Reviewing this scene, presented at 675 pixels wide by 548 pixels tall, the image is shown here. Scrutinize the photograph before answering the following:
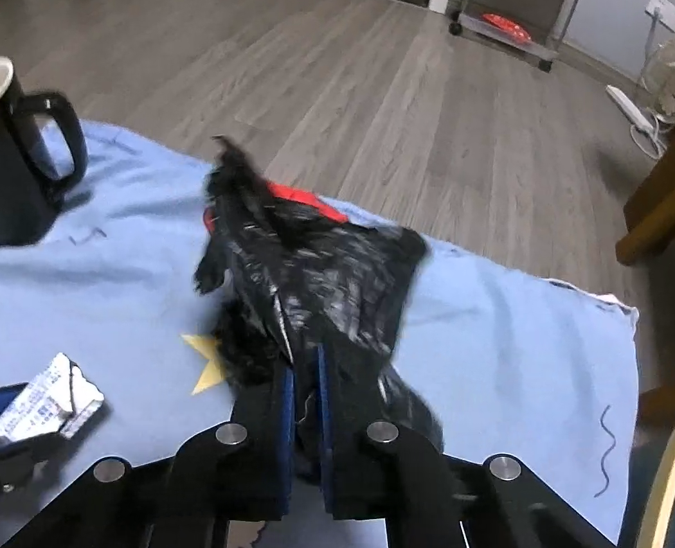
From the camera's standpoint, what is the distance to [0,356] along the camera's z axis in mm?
170

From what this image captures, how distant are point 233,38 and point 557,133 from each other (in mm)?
828

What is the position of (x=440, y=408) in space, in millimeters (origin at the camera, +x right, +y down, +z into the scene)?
(55, 71, 196)

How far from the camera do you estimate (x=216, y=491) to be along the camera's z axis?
6.0cm

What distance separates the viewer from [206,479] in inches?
2.46

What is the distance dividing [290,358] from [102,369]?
132 mm

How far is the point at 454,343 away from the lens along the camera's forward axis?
0.216m

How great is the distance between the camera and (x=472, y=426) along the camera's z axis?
0.192 metres

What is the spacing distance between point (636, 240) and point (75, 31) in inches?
62.02

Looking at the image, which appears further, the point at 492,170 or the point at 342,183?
the point at 492,170

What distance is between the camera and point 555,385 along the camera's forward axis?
0.203 meters

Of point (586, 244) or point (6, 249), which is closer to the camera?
point (6, 249)

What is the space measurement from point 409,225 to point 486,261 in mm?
330

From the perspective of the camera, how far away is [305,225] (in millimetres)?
152

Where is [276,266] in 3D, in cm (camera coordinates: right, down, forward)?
(-2.1, -0.2, 13.3)

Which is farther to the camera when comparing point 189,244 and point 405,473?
point 189,244

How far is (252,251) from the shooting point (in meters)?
0.133
